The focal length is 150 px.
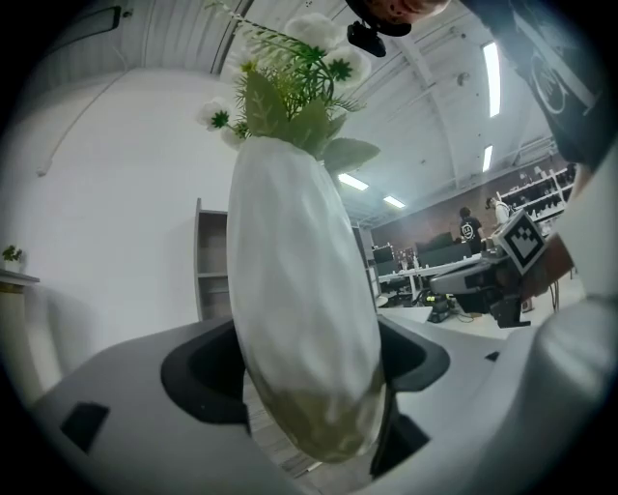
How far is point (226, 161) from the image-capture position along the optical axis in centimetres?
30.1

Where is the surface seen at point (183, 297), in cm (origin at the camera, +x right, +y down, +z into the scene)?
(-21.7, 8.7, 19.8)

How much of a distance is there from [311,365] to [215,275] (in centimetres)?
26.4

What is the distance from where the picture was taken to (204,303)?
219mm

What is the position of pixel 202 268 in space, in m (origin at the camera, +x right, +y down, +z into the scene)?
(-0.198, 0.039, 0.231)

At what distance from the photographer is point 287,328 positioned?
0.169 feet

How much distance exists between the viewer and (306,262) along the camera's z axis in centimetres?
5.7

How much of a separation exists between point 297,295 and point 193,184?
0.334 m

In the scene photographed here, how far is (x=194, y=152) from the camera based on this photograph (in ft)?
0.809

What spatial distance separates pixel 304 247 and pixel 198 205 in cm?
30.0

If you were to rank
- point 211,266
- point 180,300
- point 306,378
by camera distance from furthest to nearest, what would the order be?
point 211,266 → point 180,300 → point 306,378

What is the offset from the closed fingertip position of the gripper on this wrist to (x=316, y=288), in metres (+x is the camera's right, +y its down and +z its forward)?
(-0.006, -0.037, -0.055)

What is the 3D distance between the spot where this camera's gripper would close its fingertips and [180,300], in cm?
24.7

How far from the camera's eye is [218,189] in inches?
10.92

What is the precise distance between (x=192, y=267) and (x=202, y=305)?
72 mm

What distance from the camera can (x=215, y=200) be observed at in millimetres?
270

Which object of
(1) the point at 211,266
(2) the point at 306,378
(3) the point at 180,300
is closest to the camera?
(2) the point at 306,378

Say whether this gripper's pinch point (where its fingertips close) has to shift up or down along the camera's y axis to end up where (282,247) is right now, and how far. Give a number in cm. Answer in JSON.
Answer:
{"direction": "up", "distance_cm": 5.3}

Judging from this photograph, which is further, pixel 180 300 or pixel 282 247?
pixel 180 300

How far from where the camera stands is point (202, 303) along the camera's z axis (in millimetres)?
217

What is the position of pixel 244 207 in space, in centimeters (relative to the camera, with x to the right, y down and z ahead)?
(-3.0, -1.9, 6.3)

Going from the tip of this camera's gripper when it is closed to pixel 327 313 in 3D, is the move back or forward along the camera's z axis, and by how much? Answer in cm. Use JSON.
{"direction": "back", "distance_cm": 5.6}

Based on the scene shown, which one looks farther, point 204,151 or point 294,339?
point 204,151

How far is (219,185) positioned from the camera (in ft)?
0.919

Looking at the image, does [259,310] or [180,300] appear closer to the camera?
[259,310]
